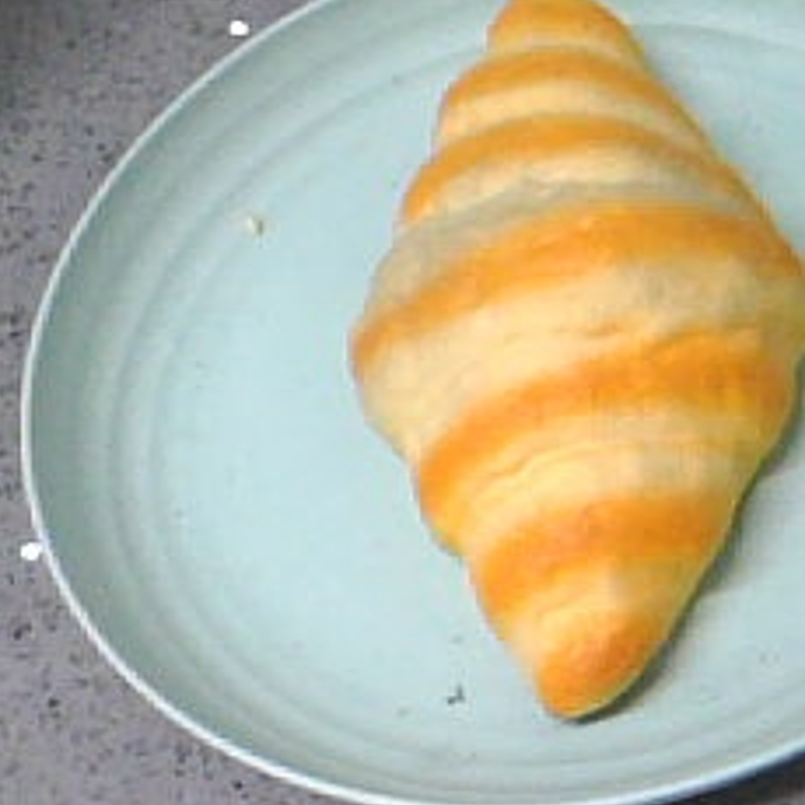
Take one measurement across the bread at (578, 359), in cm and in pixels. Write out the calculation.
Physical span ~ 7.7 cm
Edges: (387, 256), (762, 459)
Span in pixels = sqrt((762 - 387)**2 + (459 - 256)**2) = 426 px
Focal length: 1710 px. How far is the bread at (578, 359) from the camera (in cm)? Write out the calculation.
Depth = focal length * physical span / span in pixels = 1710 * 7.7 / 426 = 30.9 cm
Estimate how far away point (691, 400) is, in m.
0.289
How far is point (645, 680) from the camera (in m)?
0.302
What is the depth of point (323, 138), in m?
0.379
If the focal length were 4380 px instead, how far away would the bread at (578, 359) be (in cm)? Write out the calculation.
Depth = focal length * physical span / span in pixels = 4380 * 7.7 / 426 = 79.2 cm
